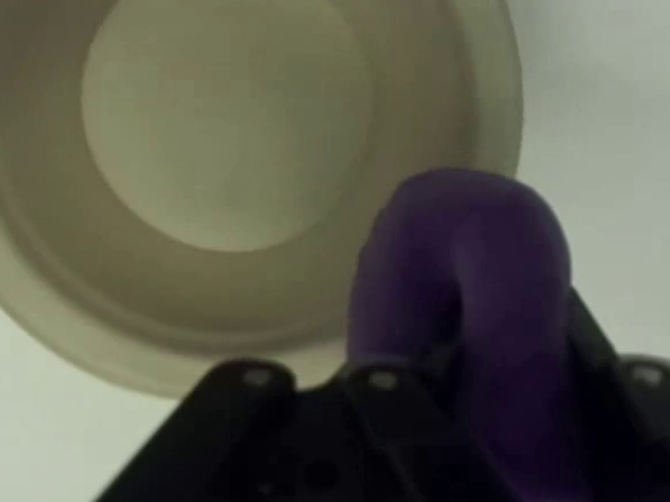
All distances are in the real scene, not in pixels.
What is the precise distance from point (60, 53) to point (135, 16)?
0.024m

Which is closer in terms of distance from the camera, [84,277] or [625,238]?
[84,277]

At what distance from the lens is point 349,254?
252 millimetres

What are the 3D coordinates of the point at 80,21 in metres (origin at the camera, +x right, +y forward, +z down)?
(-0.070, 0.233, -0.064)

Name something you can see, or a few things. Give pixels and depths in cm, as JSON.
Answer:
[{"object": "rounded deep-purple toy", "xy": [515, 317], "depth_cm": 13.8}]

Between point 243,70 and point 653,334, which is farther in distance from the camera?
point 653,334

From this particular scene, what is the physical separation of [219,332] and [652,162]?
0.481 ft

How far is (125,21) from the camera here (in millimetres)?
239

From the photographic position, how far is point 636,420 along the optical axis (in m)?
0.114

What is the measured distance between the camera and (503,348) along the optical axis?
13.5 cm

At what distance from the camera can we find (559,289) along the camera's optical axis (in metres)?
0.143

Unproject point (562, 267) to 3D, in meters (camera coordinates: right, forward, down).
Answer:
(0.040, 0.146, 0.003)

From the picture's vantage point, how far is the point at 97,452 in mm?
279

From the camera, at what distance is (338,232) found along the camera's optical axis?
0.838 feet

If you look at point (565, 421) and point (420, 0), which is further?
point (420, 0)

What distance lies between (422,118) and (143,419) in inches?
5.24

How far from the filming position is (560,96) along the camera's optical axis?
25.9 centimetres

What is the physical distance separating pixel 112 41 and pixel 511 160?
11.8 cm
